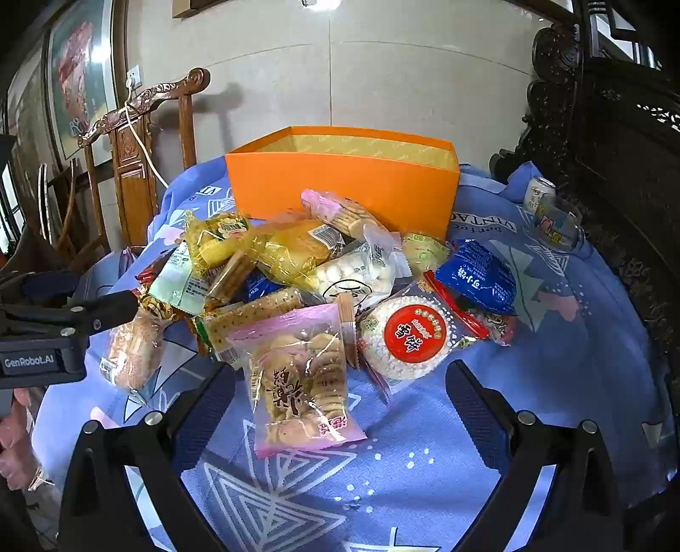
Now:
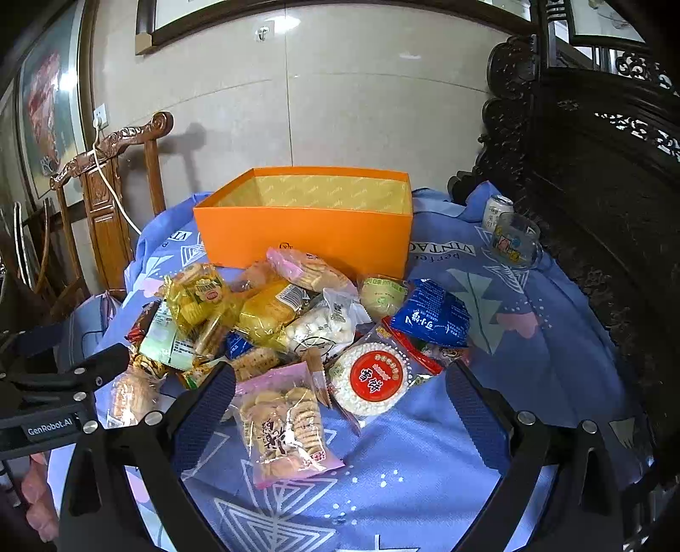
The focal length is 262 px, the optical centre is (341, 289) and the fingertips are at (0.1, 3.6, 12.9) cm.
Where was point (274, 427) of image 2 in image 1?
[289, 379]
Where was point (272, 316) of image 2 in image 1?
[302, 251]
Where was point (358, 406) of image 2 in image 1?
[391, 367]
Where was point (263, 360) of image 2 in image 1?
[285, 304]
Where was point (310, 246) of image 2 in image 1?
[349, 193]
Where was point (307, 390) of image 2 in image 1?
[334, 338]
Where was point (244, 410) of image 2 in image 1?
[255, 355]
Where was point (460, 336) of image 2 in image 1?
[507, 301]
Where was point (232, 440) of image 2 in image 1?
[237, 396]
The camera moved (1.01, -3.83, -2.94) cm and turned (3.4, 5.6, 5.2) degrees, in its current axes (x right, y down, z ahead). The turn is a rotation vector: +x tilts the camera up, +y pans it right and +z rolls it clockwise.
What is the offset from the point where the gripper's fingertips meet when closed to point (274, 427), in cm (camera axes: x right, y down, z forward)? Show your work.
Same point in image 1: (289, 379)
Lens distortion: too large to triangulate
Depth ≈ 18.2 cm
Right of the camera ≈ -5.3 cm
Down from the camera ≈ 11.0 cm
Offset = (right, down, depth) - fingertips = (-5.3, 11.0, 18.2) - (0.1, 3.6, 12.9) = (-5.4, 7.4, 5.3) cm
Between the fingers? no
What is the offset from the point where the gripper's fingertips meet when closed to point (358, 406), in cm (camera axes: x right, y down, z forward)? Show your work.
Same point in image 1: (391, 367)
Lens distortion: too large to triangulate
Depth ≈ 22.2 cm
Right of the camera ≈ 1.5 cm
Down from the camera ≈ 10.7 cm
Offset = (right, down, depth) - fingertips = (1.5, 10.7, 22.2) - (0.1, 3.6, 12.9) = (1.4, 7.1, 9.3) cm
Between the fingers? no
